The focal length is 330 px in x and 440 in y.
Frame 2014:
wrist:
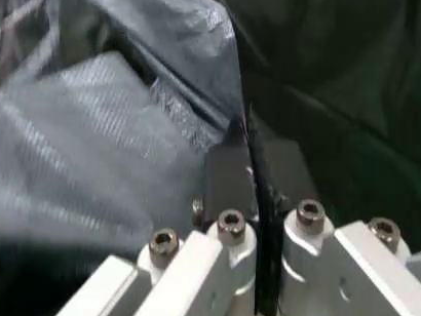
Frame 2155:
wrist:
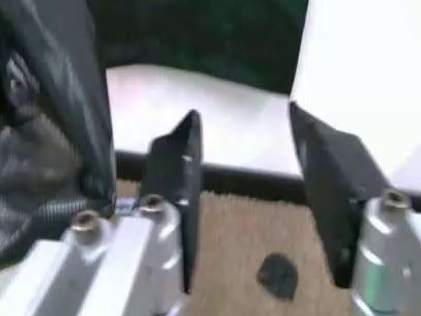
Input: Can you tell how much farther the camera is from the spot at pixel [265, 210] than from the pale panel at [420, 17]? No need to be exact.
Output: 0.19 metres
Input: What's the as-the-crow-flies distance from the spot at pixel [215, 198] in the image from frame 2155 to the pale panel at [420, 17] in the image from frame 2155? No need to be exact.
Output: 0.38 metres
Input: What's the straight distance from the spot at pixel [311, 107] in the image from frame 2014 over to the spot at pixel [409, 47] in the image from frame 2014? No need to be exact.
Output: 0.11 metres
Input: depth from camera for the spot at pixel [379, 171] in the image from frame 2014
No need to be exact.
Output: 0.35 metres
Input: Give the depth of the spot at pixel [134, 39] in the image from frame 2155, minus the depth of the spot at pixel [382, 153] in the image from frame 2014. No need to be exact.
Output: 0.10 metres
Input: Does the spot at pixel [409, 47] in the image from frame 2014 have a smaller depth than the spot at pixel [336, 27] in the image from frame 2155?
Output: yes
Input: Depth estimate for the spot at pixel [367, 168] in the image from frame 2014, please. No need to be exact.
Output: 0.36 metres
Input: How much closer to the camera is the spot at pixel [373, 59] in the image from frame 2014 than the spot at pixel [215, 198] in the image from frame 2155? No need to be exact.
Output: 0.30 metres
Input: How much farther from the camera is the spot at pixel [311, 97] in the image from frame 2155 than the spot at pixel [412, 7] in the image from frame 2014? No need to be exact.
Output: 0.21 metres
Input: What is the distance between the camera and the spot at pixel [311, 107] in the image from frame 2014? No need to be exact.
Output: 0.37 metres
